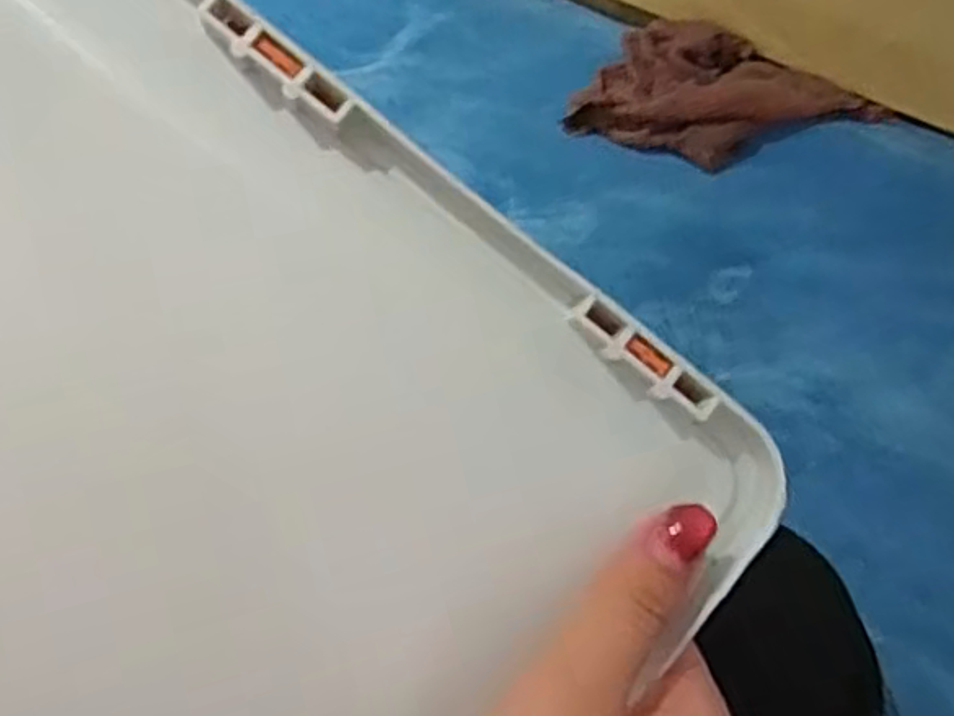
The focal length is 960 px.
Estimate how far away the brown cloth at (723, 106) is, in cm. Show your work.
Opposite edges: (622, 41), (888, 116)
Real size ≈ 21.3 cm
Apparent size = √((888 − 622)² + (116 − 41)²) = 276 px
Depth = focal length × real size / apparent size = 960 × 21.3 / 276 = 74.1 cm
